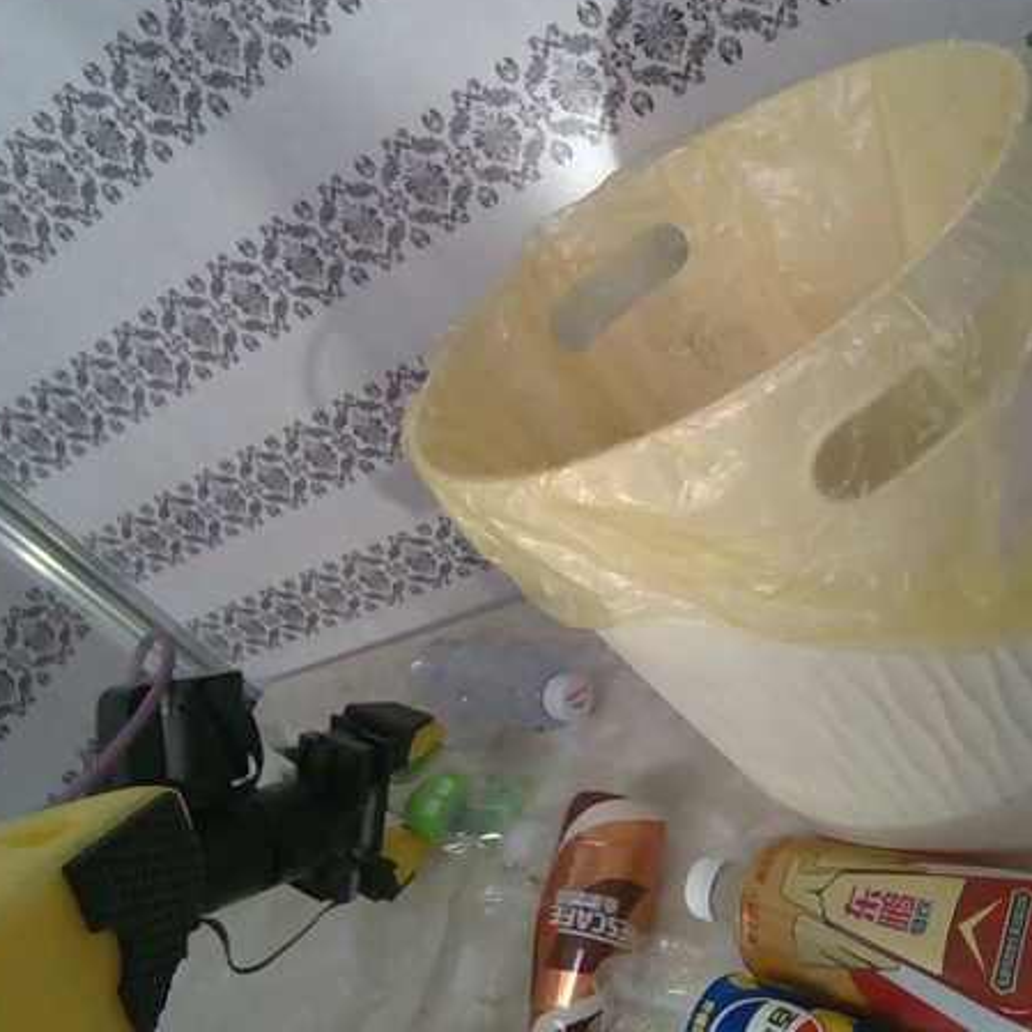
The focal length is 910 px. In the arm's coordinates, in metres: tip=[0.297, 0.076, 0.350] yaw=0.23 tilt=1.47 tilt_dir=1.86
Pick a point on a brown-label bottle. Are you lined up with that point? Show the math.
Brown-label bottle: pixel (598, 904)
Spot straight below the gripper: below the image
Error right in the image: about -0.198 m
Error up in the image: about 0.214 m
Image right, in the arm's axes = (cos(yaw), sin(yaw)) = (cos(0.23), sin(0.23)) = (0.974, 0.228)
Image up, in the arm's axes = (-sin(yaw), cos(yaw)) = (-0.228, 0.974)
Move = error right * image right + error up * image up = -0.198 * (0.974, 0.228) + 0.214 * (-0.228, 0.974) = (-0.242, 0.163) m
Goal = tip + move = (0.297, 0.076) + (-0.242, 0.163) = (0.055, 0.239) m
Distance to move = sqrt((-0.242)^2 + 0.163^2) = 0.292 m
Lined up (within 0.02 m)? 0.292 >= 0.02, so no
